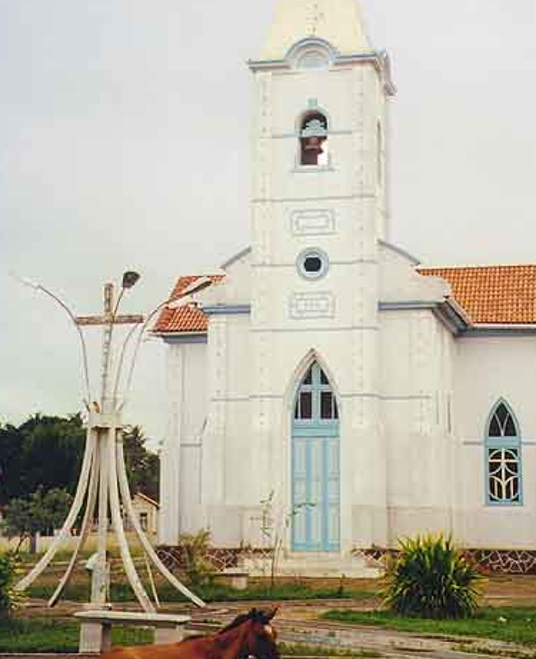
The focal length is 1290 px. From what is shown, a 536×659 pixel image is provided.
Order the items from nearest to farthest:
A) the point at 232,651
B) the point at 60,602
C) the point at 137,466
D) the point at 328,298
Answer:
1. the point at 232,651
2. the point at 60,602
3. the point at 328,298
4. the point at 137,466

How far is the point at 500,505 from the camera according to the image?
103 feet

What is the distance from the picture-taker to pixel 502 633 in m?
16.0

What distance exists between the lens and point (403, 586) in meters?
18.2

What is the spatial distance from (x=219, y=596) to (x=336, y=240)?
10508mm

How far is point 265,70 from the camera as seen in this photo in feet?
97.5

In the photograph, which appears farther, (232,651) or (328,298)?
(328,298)

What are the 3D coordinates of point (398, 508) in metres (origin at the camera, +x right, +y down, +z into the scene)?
(2.90, 3.97, 28.88)

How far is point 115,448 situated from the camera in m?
16.8

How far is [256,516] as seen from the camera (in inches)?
1130

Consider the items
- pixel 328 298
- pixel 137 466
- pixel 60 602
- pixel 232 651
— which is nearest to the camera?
pixel 232 651

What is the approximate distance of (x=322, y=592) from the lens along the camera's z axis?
74.9ft

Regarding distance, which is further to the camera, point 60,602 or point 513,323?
point 513,323

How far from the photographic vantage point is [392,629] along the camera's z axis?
16.2 m

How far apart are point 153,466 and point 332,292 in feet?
131

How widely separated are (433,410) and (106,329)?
13.1 m

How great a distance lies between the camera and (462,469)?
31.5 meters

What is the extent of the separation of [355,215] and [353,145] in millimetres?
1593

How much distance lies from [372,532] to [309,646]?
1402 cm

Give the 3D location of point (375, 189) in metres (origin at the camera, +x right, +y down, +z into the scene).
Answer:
(2.44, -3.19, 29.21)

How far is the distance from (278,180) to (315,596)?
36.1ft

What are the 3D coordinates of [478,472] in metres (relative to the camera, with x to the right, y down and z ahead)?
(5.12, 3.48, 31.54)
